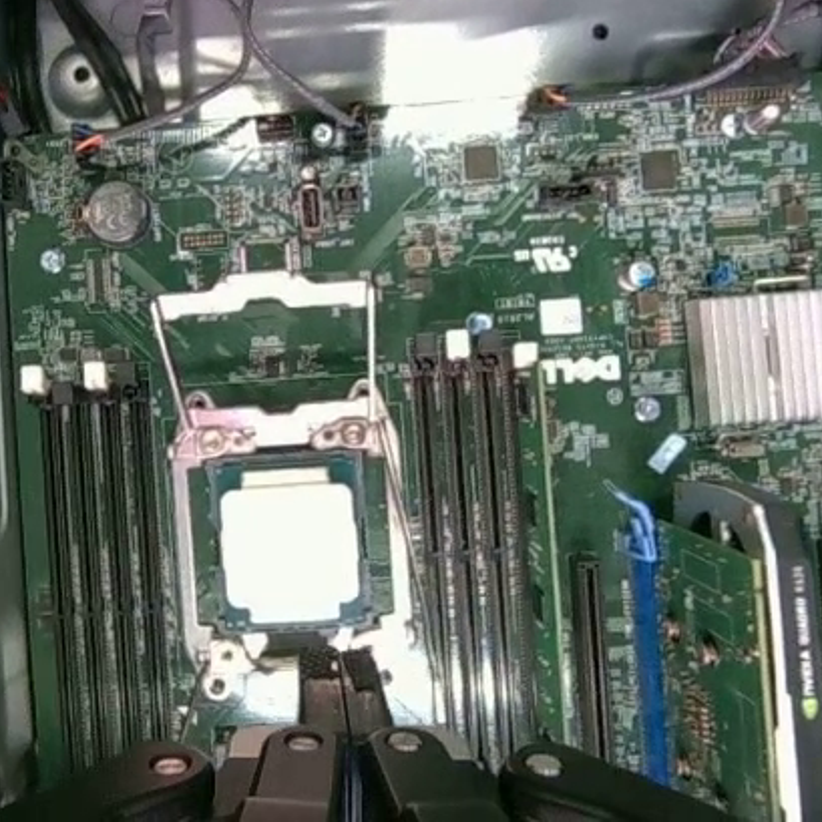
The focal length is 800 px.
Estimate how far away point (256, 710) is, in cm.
26.2
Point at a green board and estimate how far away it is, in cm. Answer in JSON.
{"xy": [501, 220], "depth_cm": 26.4}
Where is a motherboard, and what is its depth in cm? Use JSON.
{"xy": [523, 404], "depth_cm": 25.1}
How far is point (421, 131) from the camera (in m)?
0.266
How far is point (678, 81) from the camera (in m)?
0.275
